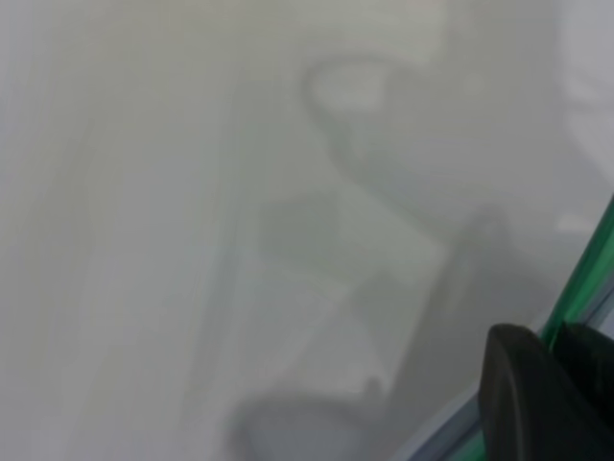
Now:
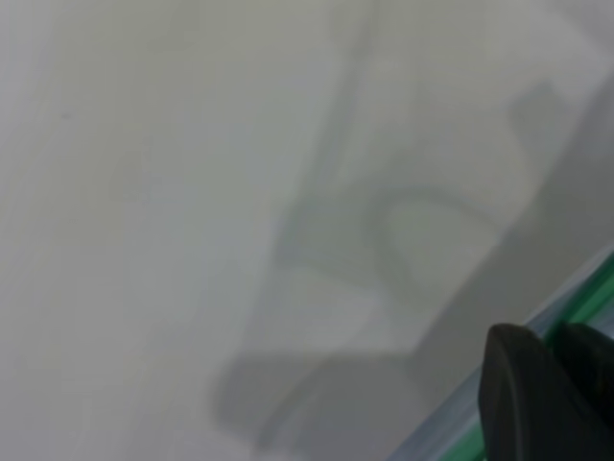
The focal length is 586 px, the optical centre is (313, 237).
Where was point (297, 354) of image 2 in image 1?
out of view
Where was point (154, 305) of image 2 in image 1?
out of view
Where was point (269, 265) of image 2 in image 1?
out of view
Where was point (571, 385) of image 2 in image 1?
on the gripper
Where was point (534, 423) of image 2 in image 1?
on the gripper
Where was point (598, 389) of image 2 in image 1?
on the gripper
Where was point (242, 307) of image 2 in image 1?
out of view
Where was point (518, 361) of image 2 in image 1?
on the gripper
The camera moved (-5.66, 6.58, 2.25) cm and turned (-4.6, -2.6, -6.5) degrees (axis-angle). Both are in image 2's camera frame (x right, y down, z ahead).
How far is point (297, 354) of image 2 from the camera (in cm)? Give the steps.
In image 1: out of view, so can't triangulate
Estimated depth ≈ 23.5 cm
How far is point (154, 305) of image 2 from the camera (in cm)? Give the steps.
In image 1: out of view, so can't triangulate
Estimated depth ≈ 23.9 cm
